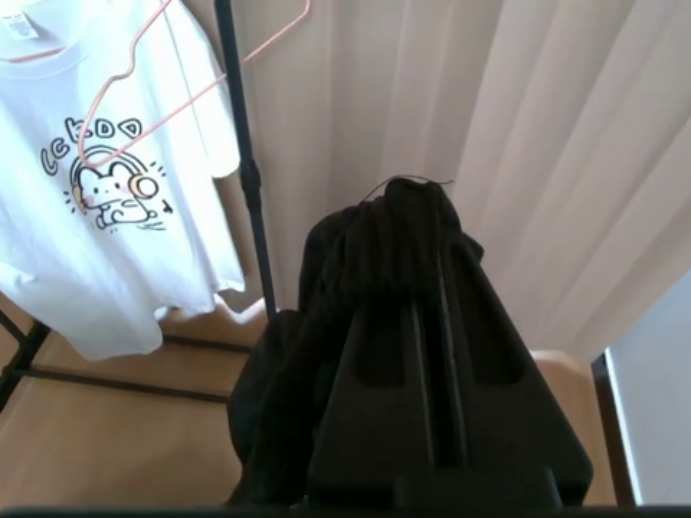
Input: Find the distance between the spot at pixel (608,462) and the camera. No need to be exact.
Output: roughly 129 cm
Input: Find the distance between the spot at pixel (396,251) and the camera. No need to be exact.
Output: roughly 10 cm
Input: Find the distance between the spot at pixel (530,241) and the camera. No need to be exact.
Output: roughly 107 cm
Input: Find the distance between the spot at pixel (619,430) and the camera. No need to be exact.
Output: roughly 127 cm
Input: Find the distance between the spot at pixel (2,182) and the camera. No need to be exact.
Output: roughly 71 cm
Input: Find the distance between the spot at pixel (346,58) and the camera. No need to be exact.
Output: roughly 82 cm
